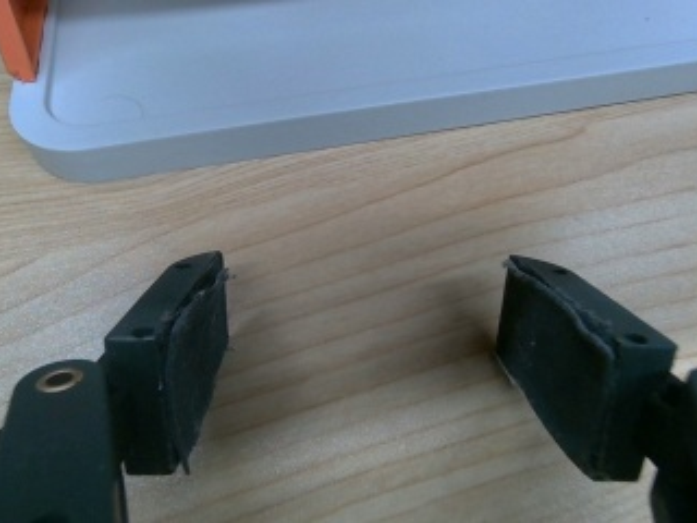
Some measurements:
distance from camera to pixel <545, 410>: 8.2 cm
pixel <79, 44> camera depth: 14.0 cm
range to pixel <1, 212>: 12.0 cm
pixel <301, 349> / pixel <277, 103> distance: 6.8 cm
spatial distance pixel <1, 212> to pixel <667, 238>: 17.5 cm
